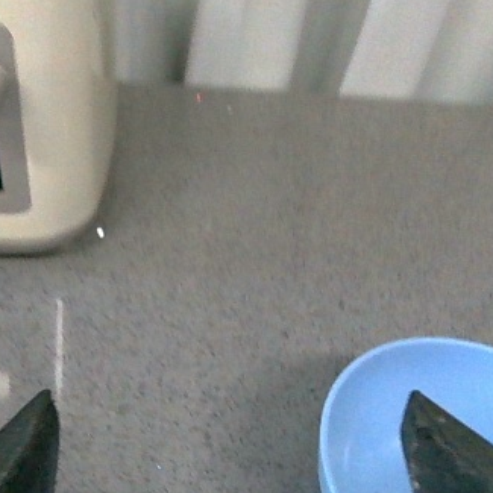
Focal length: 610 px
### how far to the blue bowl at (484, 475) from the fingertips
Roughly 40 mm.

